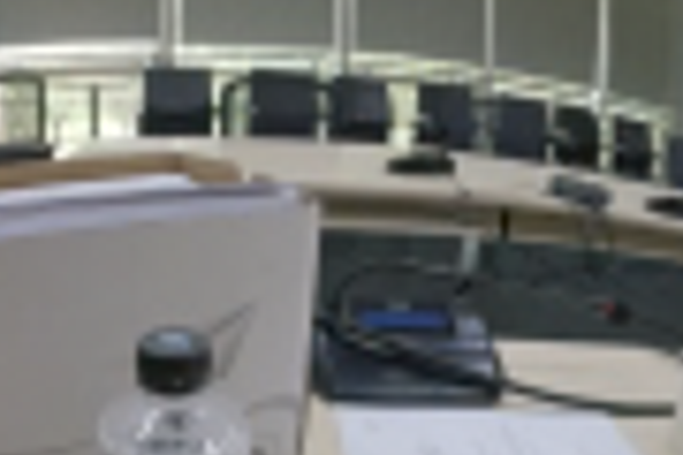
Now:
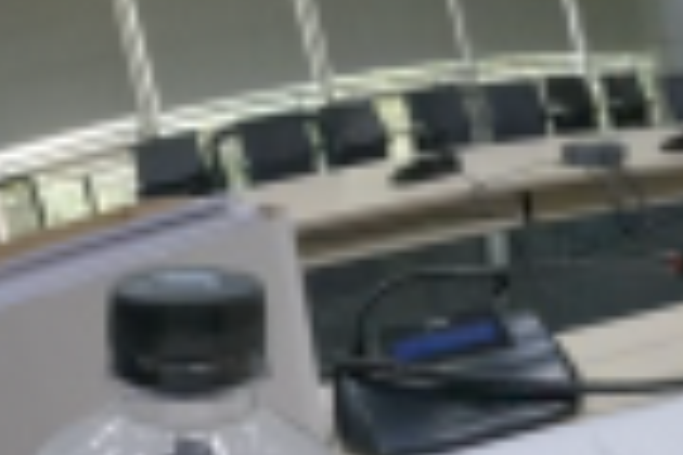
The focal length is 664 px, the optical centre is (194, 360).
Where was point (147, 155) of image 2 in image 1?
[157, 81]
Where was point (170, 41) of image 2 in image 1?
out of view
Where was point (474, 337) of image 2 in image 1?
[426, 323]
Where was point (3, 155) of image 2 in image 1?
[19, 50]
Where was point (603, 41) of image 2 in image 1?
[623, 87]
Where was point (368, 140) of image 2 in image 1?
[372, 120]
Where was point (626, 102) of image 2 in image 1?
[630, 148]
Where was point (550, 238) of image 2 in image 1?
[518, 258]
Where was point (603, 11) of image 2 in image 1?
[632, 59]
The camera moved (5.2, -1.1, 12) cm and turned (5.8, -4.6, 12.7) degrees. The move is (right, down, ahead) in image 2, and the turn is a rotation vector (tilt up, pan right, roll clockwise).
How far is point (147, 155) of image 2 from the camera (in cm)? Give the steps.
In image 1: (157, 81)
Lens distortion: too large to triangulate
Estimated depth ≈ 440.6 cm
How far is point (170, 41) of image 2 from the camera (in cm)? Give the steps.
In image 1: out of view, so can't triangulate
Estimated depth ≈ 458.9 cm
